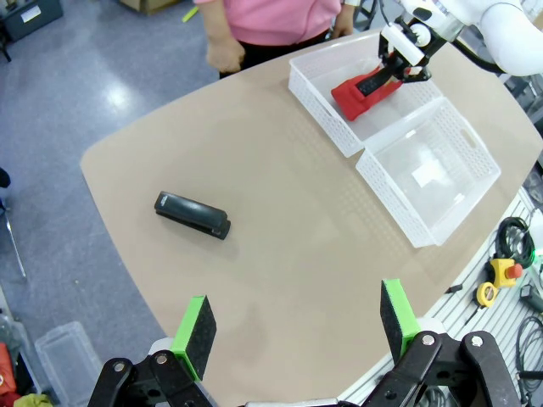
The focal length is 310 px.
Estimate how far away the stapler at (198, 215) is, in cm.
47.3
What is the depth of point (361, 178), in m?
0.560
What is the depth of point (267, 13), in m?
0.630
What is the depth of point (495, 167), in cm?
55.2
